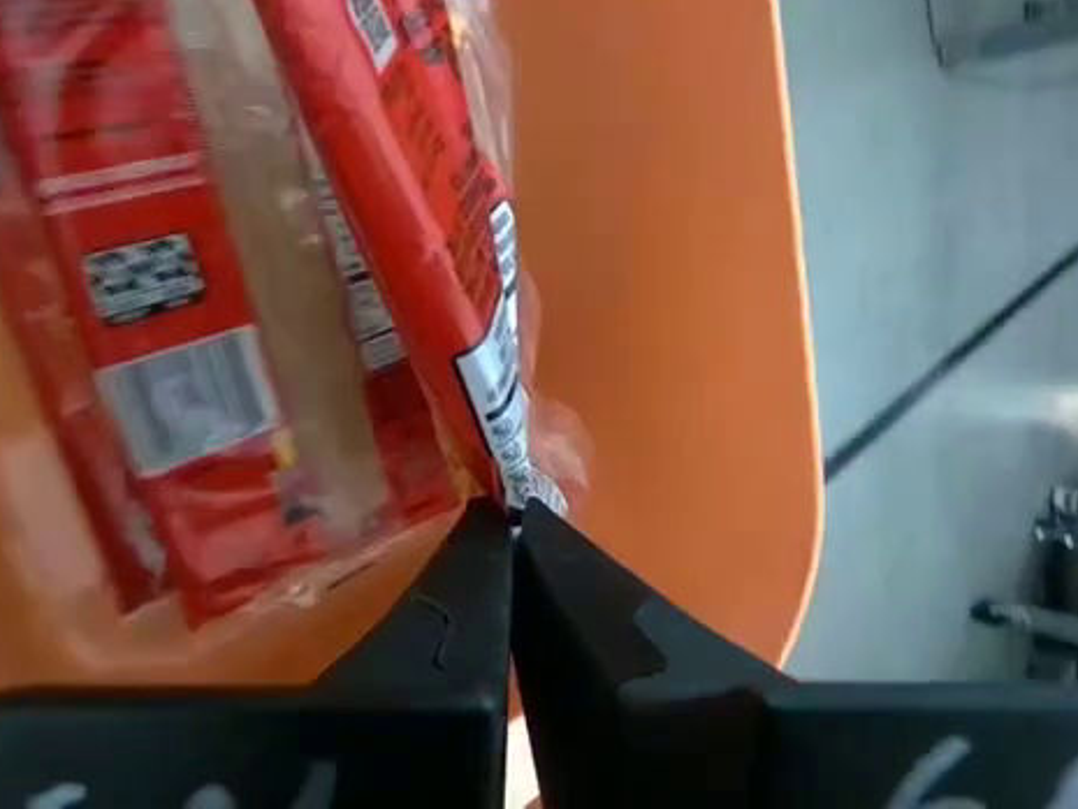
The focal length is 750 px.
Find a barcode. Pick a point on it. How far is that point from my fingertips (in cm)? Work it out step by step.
Where the fingertips would meet: at (521, 523), depth ≈ 10.9 cm
Barcode: at (186, 395), depth ≈ 19.0 cm
Forward = object depth - fingertip depth = 19.0 - 10.9 = 8.1 cm
Right of the fingertips ≈ -7.7 cm
Down from the fingertips ≈ -1.9 cm
Total distance = √(forward² + right² + down²) = √(8.1² + (-7.7)² + (-1.9)²) = 11.3 cm
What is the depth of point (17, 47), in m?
0.163
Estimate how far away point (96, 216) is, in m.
0.173
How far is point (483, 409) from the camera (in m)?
0.094
